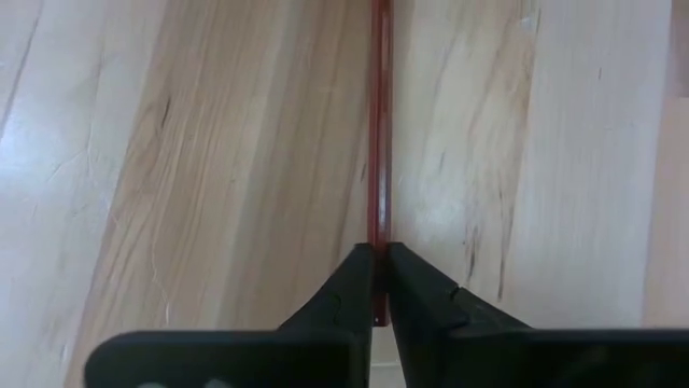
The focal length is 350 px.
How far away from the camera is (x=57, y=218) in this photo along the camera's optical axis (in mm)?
102

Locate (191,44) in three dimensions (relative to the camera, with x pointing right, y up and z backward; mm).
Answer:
(-45, 45, -106)

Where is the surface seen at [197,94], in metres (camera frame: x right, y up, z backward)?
(-0.043, 0.029, -0.105)

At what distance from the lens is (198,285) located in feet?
0.331

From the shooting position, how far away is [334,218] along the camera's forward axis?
10.2 cm

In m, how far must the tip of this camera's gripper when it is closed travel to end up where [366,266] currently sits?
0.022

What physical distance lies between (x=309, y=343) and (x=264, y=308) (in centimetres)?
6.9

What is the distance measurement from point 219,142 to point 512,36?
0.093 metres

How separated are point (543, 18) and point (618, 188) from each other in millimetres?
55

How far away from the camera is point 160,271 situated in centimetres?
10.1

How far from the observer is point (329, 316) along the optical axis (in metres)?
0.063

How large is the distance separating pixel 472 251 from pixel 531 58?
0.060m

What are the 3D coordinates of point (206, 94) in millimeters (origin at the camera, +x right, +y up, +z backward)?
(-40, 29, -105)

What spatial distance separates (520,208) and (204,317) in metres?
0.096

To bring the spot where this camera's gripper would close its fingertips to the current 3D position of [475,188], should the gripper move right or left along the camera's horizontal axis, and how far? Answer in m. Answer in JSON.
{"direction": "right", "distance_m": 0.028}

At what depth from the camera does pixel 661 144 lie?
0.335 ft

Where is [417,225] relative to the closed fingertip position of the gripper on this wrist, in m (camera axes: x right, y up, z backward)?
(0.011, 0.009, 0.008)

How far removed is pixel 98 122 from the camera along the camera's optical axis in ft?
0.342

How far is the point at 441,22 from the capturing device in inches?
4.16

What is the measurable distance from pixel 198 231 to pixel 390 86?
70 millimetres

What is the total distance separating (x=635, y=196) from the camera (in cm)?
10.1

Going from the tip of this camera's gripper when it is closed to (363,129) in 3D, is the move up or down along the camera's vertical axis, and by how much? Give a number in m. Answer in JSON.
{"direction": "up", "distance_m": 0.037}
